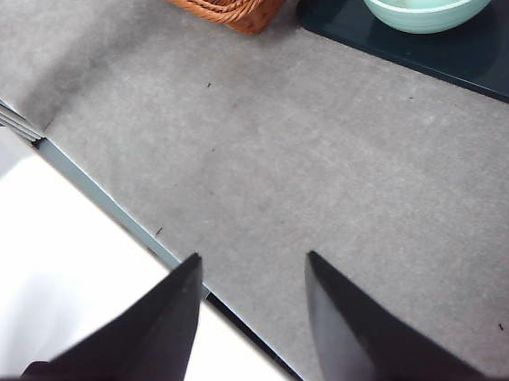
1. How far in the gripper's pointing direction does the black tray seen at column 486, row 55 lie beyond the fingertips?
9.2 in
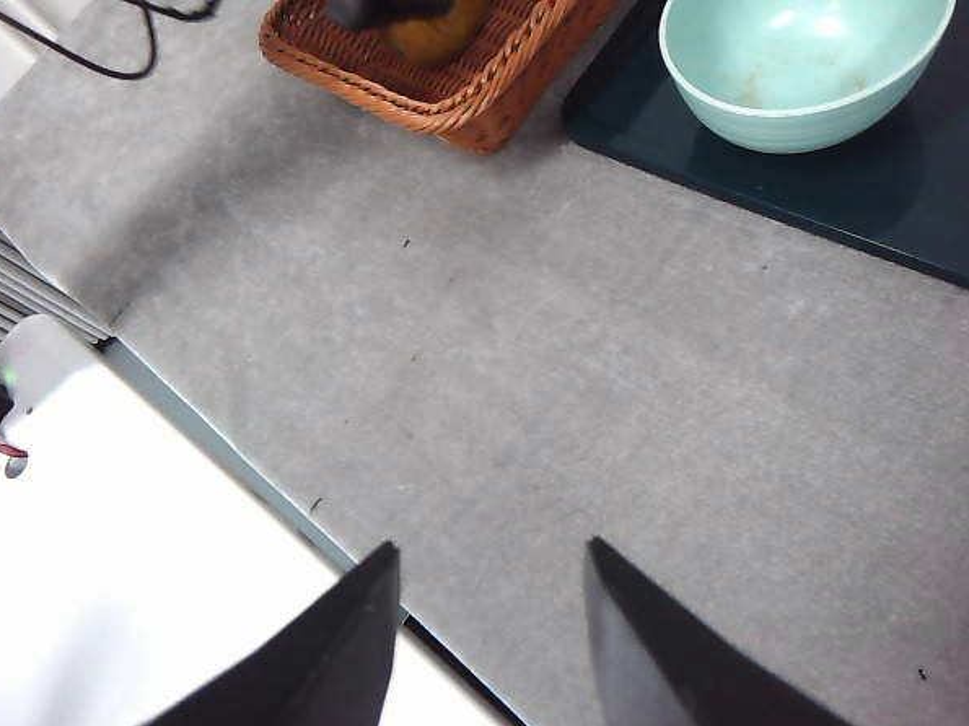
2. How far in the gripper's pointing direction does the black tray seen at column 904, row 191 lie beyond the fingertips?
9.3 in
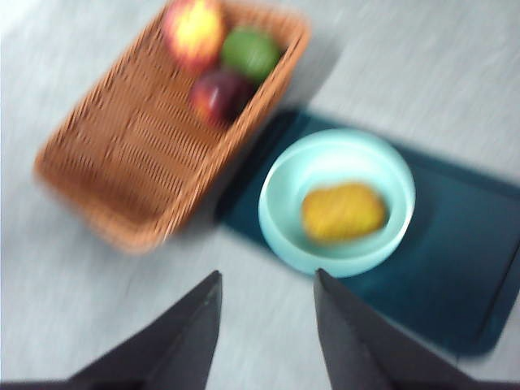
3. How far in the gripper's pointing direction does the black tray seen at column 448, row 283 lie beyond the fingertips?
5.9 in
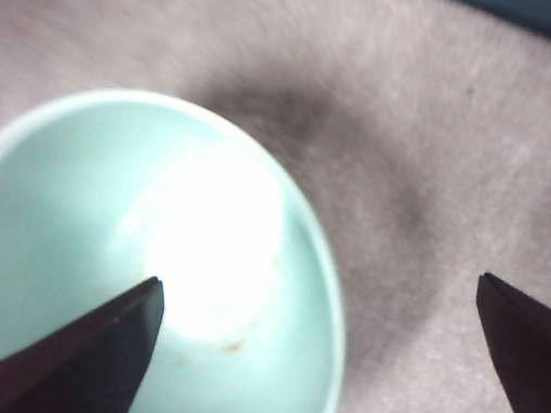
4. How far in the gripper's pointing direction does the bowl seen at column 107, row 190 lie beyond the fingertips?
1.8 in
